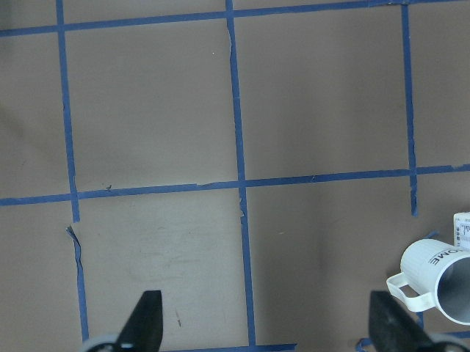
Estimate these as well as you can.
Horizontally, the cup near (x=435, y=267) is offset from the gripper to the right.
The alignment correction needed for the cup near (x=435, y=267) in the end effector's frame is 22.0 cm to the right and 7.6 cm down.
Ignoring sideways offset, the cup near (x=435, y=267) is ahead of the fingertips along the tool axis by 23.7 cm.
